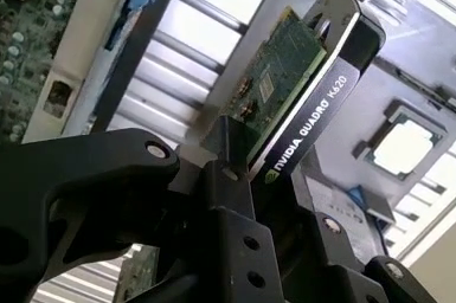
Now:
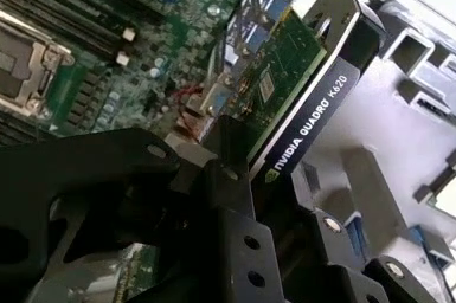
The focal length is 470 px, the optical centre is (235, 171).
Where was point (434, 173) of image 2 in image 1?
[371, 127]
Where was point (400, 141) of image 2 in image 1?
hidden
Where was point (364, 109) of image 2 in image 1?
hidden
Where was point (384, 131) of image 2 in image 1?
hidden
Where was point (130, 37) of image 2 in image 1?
out of view
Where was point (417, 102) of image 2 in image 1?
hidden
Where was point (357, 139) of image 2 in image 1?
hidden
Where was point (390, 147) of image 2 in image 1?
hidden
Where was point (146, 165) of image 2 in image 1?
on the gripper
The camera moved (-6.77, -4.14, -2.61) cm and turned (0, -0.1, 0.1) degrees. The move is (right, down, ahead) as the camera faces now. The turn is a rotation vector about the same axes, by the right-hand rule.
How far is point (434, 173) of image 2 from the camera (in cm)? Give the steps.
Same point in image 1: (371, 127)
Lens distortion: small
Corrected for the turn = (371, 127) rotated by (0, 0.1, -0.1) degrees = (372, 127)
Parallax in x = 372 − 434 = -62 px
Pixels from centre = 372 − 235 = 137 px
Depth = (focal length × move right − pixels from centre × move ahead) / parallax = (470 × (-6.77) − 137 × (-2.61)) / (-62) = (-3181.9 − (-357.57)) / (-62) = -2824.33 / (-62) = 45.6 cm
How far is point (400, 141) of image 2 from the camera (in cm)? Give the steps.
Same point in image 1: hidden, so can't triangulate
Depth ≈ 43.0 cm
